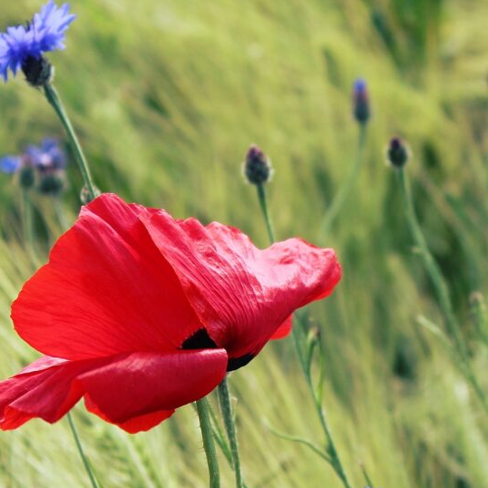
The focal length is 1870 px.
distance from camera to the red flower against green (millimeters)? Roughly is fine. Leave out the unit. 423
Tell me the distance between the camera and the poppy petal at column 243, row 278. (in millimeters) Roughly is fine. Leave out the unit. 434
